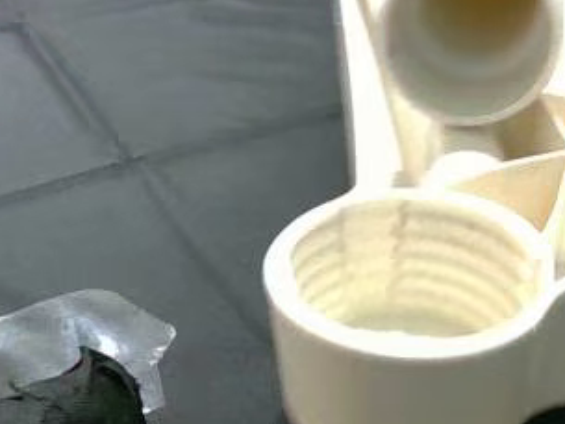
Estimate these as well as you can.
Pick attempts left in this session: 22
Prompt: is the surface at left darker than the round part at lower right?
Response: Yes, the surface at left is darker.

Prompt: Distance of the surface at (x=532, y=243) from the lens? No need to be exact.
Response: Approx. 157 millimetres

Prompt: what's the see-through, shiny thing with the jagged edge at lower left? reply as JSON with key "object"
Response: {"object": "piece of clear plastic"}

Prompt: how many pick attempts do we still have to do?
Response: 22 pick attempts

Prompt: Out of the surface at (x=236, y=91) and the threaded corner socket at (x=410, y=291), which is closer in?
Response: The threaded corner socket at (x=410, y=291)

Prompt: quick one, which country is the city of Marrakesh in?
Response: Marrakesh is in Morocco.

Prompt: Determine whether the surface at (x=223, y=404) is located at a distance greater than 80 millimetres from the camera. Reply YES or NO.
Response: YES

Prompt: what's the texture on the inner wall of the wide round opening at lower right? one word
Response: Ridged

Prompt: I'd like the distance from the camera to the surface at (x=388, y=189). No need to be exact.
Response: Approx. 176 millimetres

